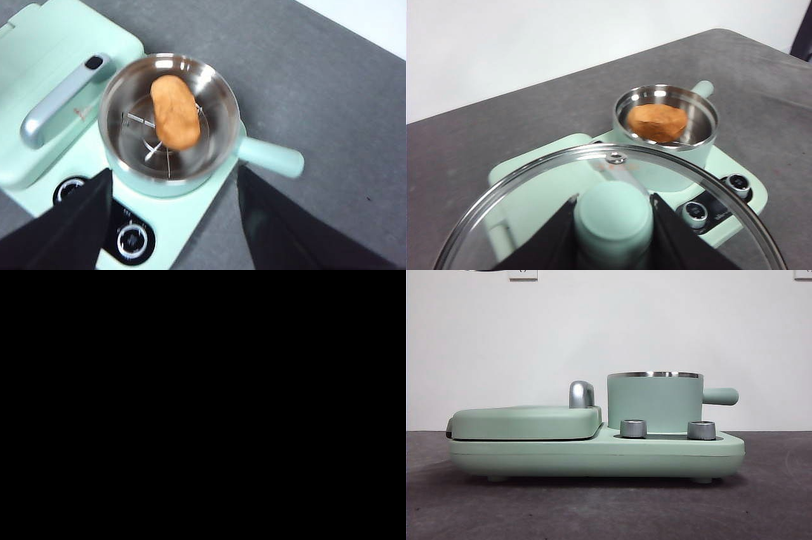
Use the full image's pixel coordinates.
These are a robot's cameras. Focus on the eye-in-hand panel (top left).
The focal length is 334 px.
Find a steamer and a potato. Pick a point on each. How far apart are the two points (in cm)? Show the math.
Steamer: pixel (125, 121), depth: about 40.6 cm
Potato: pixel (174, 111), depth: about 36.9 cm
Difference across the image: about 6.1 cm
Depth difference = 40.6 - 36.9 = 3.7 cm
Straight-line distance = sqrt(difference across the image^2 + depth difference^2) = sqrt(6.1^2 + 3.7^2) = 7.1 cm
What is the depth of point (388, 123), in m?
0.556
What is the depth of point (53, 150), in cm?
39.2
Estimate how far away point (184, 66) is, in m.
0.391
